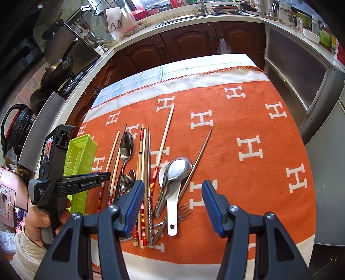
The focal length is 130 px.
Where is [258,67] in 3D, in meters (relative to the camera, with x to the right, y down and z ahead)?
(0.692, -0.660, 0.748)

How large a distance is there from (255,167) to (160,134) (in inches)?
7.87

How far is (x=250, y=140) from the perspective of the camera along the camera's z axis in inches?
8.31

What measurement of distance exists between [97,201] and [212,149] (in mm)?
277

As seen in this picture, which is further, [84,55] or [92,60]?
[92,60]

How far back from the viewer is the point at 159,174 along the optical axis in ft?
0.755

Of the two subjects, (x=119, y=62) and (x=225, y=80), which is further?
(x=119, y=62)

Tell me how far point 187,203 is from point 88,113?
0.519m

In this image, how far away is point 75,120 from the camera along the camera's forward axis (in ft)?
1.560

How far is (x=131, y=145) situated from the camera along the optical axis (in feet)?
0.894

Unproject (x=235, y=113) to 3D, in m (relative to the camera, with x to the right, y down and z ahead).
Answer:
(0.130, -0.074, 0.246)

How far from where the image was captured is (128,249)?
0.184 meters

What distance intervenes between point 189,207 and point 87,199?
256 millimetres

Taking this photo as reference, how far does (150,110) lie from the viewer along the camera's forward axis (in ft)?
1.077

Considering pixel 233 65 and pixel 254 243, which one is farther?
pixel 233 65

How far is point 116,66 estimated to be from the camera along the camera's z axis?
755 millimetres

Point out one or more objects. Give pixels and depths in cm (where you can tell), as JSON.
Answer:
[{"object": "pink cooker", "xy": [9, 194]}, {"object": "steel spoon", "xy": [178, 170], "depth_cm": 20.9}, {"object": "white ceramic spoon", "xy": [171, 207], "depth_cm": 18.5}, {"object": "grey appliance", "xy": [302, 82]}, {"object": "orange cloth", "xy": [248, 120], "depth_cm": 22.8}]

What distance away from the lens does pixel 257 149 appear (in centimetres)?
19.9
